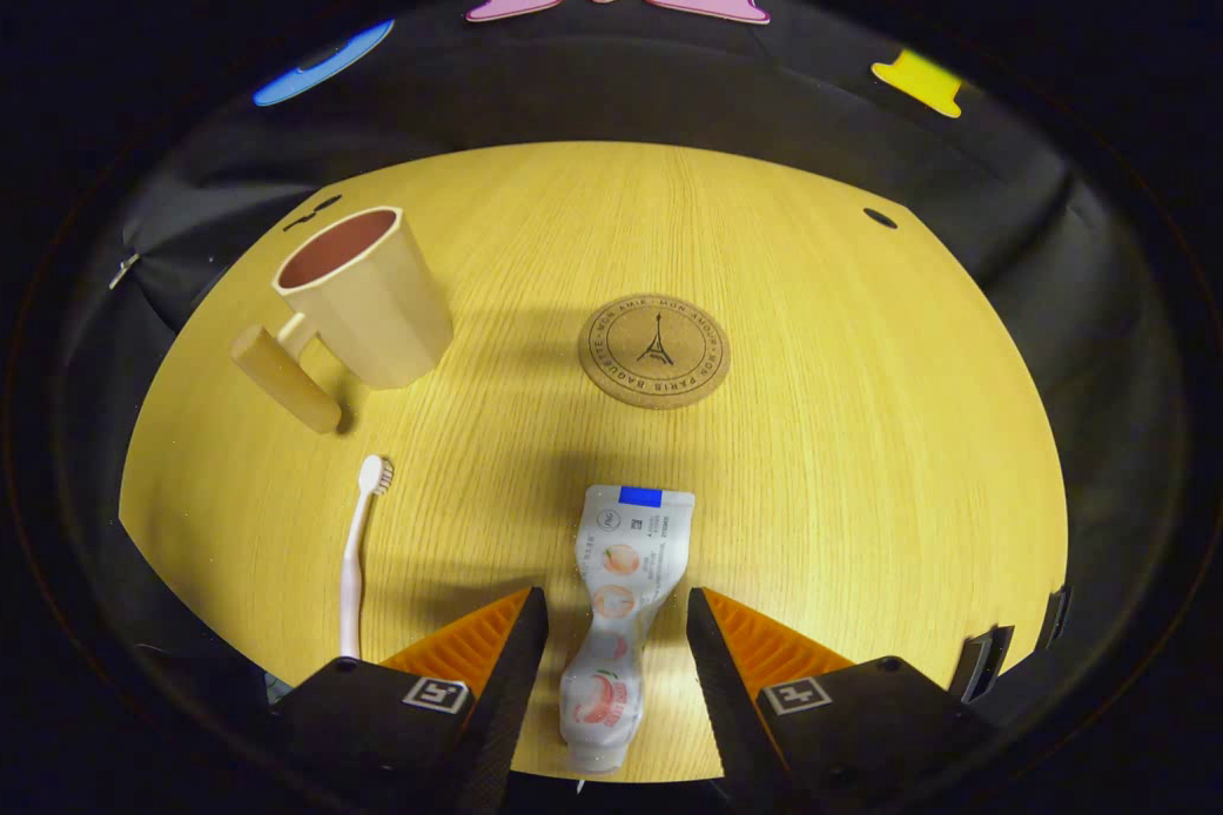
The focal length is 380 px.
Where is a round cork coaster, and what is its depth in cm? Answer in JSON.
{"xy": [653, 344], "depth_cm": 24.2}
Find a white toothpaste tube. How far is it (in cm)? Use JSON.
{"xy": [606, 691], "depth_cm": 11.2}
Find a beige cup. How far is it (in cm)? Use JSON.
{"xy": [355, 285], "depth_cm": 14.4}
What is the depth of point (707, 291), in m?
0.270
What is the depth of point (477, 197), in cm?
36.3
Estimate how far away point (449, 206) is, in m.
0.357
